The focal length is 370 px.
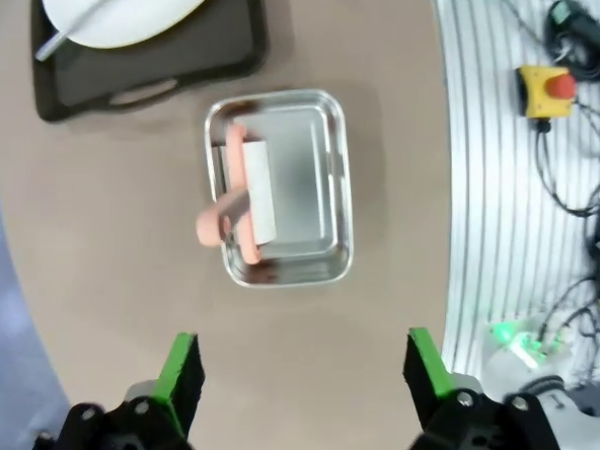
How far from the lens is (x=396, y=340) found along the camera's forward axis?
0.44 metres

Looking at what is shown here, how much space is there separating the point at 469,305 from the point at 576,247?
0.819 feet

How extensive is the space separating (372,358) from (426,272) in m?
0.13

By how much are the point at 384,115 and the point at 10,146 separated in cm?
48.1

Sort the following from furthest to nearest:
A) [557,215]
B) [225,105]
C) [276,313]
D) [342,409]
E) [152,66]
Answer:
[557,215] → [342,409] → [276,313] → [152,66] → [225,105]

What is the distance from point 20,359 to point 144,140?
197.3 cm

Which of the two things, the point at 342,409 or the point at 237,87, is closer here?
the point at 237,87

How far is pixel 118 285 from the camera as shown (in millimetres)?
429

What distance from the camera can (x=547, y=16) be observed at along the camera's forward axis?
1.476 ft

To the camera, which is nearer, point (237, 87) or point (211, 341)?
point (237, 87)

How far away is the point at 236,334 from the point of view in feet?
1.45

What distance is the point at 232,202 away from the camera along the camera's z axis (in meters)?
0.27

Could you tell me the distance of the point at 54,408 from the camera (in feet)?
5.32

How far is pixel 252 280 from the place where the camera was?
1.204ft

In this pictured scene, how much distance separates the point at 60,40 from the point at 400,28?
383 mm

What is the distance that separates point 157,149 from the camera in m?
0.39

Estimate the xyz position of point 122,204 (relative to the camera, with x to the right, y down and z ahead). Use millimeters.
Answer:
(-210, -26, 401)

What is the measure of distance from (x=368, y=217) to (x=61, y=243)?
0.39m

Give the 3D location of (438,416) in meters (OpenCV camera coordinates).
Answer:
(0.038, 0.052, 0.086)

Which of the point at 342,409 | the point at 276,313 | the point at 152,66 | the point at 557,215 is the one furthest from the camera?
the point at 557,215

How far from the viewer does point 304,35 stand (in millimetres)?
353

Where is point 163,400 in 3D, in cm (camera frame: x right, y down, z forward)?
(-4.0, 5.2, 9.5)

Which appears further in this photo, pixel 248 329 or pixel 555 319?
pixel 555 319
